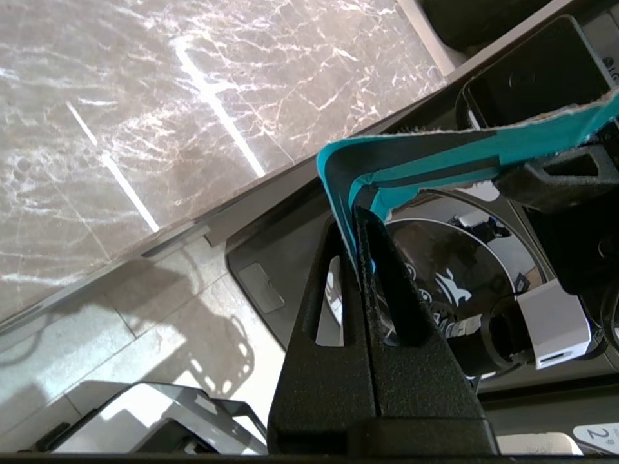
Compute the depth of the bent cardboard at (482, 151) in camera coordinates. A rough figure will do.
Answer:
12 centimeters
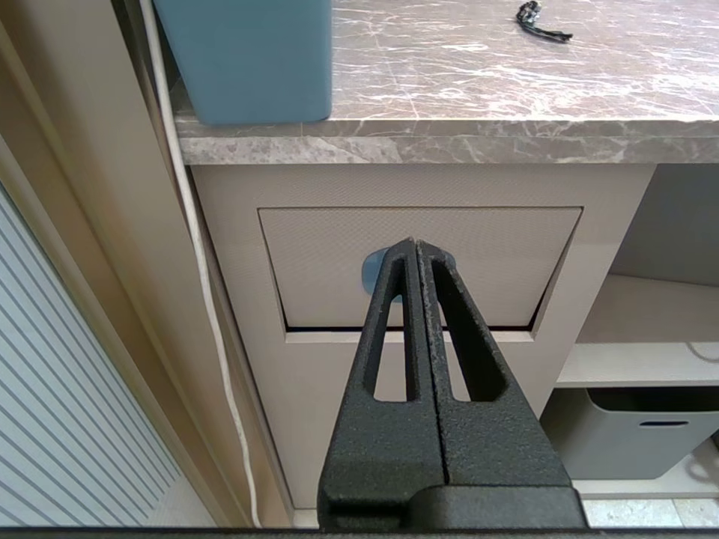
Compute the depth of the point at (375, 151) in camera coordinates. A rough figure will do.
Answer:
36 centimeters
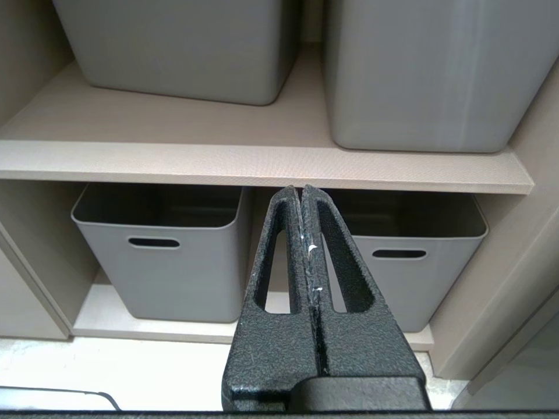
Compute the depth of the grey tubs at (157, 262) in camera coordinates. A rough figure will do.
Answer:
61 centimeters
